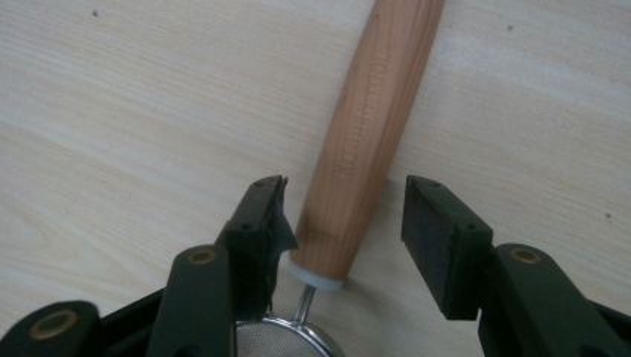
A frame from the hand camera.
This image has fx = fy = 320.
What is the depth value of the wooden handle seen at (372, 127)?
The wooden handle seen at (372, 127) is at a depth of 4.2 inches.
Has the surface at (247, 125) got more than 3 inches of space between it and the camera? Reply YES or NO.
YES
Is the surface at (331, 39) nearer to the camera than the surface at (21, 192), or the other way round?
Between the surface at (21, 192) and the surface at (331, 39), the one that comes first in depth is the surface at (331, 39).
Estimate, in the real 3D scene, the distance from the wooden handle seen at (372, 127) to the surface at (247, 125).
Measured point to point, the wooden handle seen at (372, 127) and the surface at (247, 125) are 2.0 inches apart.
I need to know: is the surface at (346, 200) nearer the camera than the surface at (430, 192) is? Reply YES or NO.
NO
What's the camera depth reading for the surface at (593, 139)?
Along the camera's viewing axis, the surface at (593, 139) is 4.3 inches out.
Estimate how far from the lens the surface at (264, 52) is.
The distance between the lens and the surface at (264, 52) is 4.8 inches.
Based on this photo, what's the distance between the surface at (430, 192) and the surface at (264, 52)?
The Euclidean distance from the surface at (430, 192) to the surface at (264, 52) measures 3.2 inches.
